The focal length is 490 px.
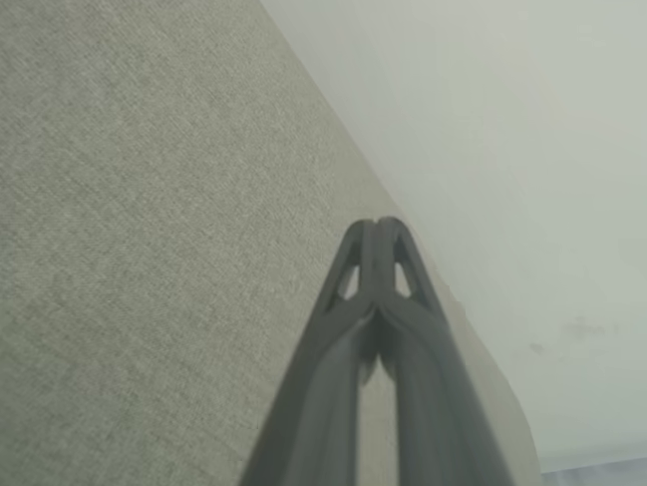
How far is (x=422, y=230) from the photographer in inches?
29.57

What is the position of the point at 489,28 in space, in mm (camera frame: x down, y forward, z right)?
(-253, 534, 194)

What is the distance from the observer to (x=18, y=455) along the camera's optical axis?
0.15m

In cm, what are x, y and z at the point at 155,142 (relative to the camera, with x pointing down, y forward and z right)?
(-4.5, 22.5, -7.3)

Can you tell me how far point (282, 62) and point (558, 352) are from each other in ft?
2.59

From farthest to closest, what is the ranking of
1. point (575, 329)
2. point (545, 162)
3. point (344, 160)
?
point (575, 329) → point (545, 162) → point (344, 160)

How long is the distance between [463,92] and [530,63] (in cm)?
9.0

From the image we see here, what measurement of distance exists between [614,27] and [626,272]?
0.41 metres

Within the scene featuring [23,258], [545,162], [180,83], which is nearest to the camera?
[23,258]

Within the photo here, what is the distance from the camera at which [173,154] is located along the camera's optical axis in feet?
0.76

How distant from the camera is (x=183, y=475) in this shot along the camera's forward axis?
195 mm

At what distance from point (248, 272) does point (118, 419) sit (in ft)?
0.29

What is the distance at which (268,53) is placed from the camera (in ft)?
1.12

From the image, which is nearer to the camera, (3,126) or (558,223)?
(3,126)

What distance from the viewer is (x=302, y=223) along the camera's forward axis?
0.990 feet

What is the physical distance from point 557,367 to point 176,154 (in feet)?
2.98

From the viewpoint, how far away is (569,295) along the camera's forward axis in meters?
0.79

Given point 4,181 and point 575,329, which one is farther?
point 575,329

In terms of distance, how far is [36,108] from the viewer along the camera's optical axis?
0.18 m

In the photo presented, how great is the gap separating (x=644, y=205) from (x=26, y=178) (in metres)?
0.74

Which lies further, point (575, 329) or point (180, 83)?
point (575, 329)

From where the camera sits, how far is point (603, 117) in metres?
0.58

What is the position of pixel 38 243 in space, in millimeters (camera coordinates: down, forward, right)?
(0, 173, -92)
